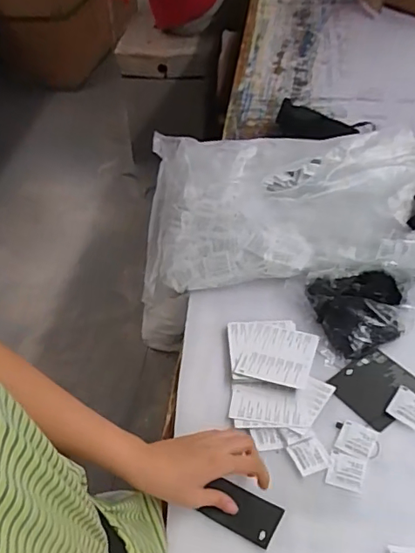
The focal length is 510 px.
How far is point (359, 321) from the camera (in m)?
0.659
